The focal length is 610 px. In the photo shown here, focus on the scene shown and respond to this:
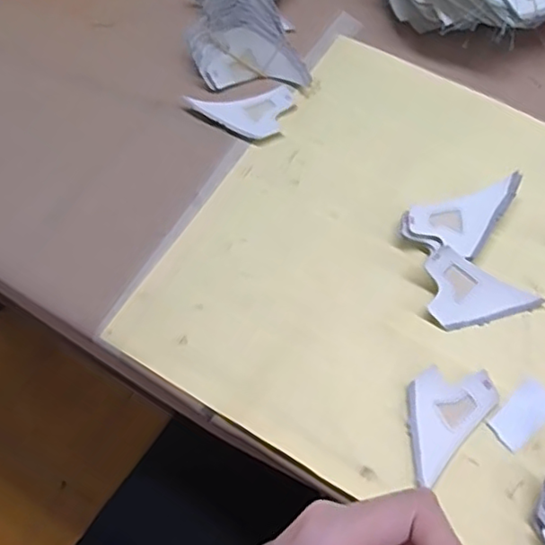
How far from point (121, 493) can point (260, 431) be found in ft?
0.779

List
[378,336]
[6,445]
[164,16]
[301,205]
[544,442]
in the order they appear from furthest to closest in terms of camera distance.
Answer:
1. [6,445]
2. [164,16]
3. [301,205]
4. [378,336]
5. [544,442]

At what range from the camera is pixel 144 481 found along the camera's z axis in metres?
0.568

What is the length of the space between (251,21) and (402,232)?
0.204 metres

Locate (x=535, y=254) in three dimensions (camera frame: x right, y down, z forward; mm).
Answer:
(185, -13, 415)

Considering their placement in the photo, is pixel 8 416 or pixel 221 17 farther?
pixel 8 416

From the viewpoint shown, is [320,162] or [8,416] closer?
[320,162]

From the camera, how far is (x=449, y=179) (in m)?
0.441

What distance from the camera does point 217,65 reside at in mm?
492

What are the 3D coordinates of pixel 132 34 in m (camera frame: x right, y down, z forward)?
(-0.115, -0.198, 0.522)

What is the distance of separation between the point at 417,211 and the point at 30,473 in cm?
93.0

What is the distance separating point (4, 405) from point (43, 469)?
0.459ft

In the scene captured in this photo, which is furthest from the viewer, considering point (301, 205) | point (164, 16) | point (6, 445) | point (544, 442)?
point (6, 445)

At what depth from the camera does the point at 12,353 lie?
1.172 metres

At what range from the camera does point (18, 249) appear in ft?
1.602

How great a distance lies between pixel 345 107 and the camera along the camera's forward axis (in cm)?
48.6

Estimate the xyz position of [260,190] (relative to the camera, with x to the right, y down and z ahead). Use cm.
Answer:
(-0.8, -6.1, 46.1)

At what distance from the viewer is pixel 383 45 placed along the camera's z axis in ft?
1.681

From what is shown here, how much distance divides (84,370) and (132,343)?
777mm

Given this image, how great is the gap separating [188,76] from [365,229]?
192 mm

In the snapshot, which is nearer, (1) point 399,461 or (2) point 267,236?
(1) point 399,461

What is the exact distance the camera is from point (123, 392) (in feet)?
3.728

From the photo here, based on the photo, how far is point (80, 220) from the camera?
49.4cm
